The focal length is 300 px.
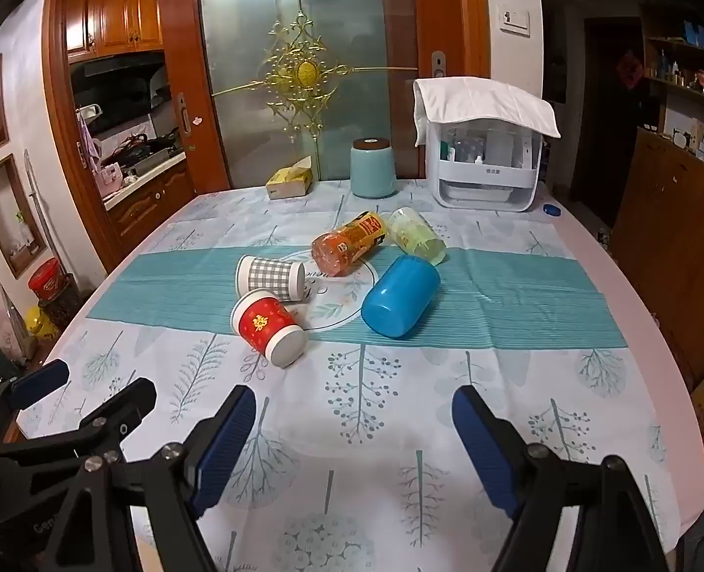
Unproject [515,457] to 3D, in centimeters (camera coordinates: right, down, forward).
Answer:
(4.9, 5.0, 6.9)

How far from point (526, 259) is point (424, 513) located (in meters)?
0.447

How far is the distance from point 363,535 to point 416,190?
0.728m

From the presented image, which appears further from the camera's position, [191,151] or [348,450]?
[191,151]

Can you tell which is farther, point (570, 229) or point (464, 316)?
point (570, 229)

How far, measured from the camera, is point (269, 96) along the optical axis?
0.728m

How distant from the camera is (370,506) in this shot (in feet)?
0.690

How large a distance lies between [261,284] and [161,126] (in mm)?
2475

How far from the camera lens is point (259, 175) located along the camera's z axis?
877 millimetres

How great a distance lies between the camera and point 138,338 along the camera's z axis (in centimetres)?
39.2

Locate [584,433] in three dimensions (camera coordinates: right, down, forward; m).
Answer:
(0.255, 0.156, 0.226)

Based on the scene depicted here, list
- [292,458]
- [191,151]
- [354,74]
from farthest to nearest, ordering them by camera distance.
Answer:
[191,151] → [354,74] → [292,458]

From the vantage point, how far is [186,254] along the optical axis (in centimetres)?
57.8

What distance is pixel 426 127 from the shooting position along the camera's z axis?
2.040 feet

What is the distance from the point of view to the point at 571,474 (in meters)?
0.059

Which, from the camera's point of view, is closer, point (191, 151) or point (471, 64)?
point (471, 64)

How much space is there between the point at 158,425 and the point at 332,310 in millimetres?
279

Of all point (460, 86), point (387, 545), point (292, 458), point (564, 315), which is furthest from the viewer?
point (460, 86)

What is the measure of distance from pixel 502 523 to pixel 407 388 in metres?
0.177

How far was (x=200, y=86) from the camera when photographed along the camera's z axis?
67.6 centimetres

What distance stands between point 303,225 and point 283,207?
13.0cm

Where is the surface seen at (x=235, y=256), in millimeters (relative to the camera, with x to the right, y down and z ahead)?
(-224, -58, 548)

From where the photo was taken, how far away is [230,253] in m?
0.556
